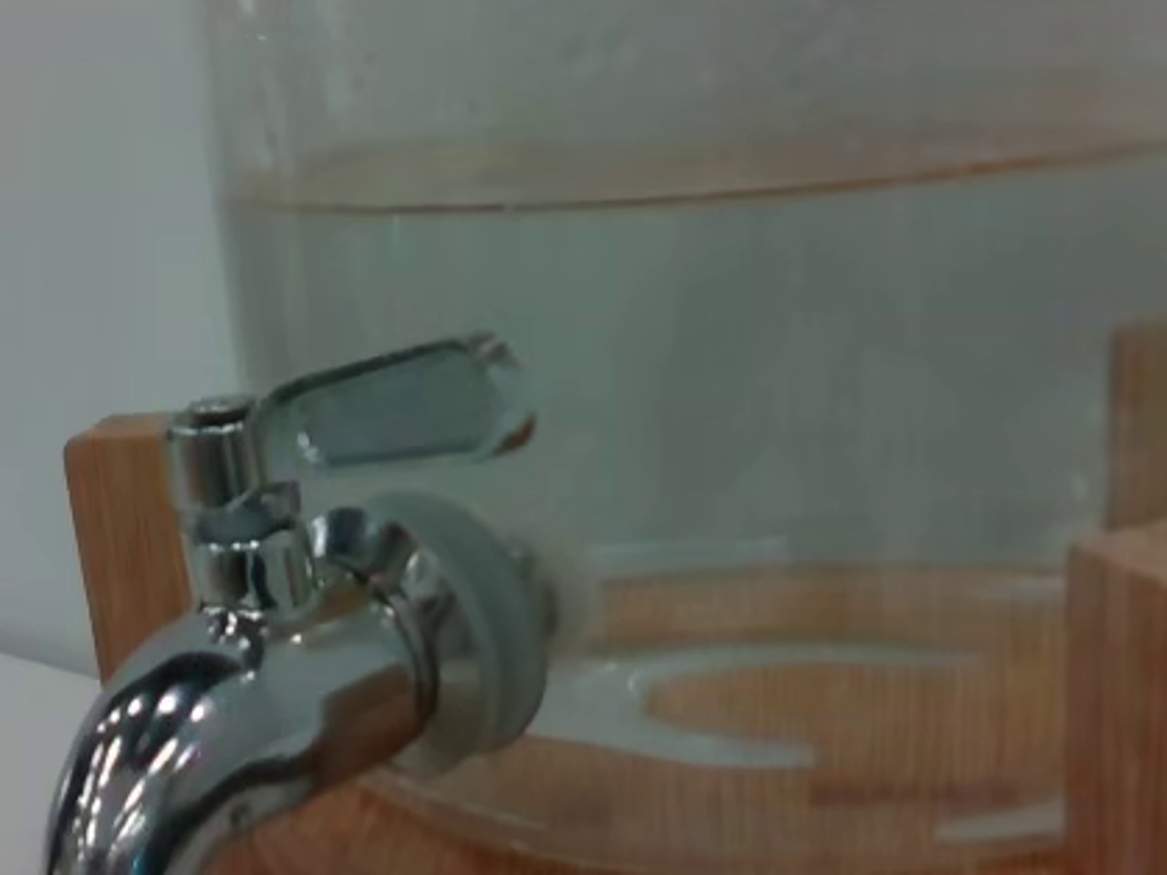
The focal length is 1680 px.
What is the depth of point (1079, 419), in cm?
19.4
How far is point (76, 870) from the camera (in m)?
0.171
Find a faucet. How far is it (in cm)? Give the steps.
Position in the image: (293, 645)
Edges: (171, 624), (519, 734)
Apparent size = √((519 - 171)² + (734 - 624)²) = 365 px
True size ≈ 4.3 cm
Distance from the camera = focal length × true size / apparent size = 1680 × 4.3 / 365 = 19.8 cm
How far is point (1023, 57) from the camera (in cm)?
18.0
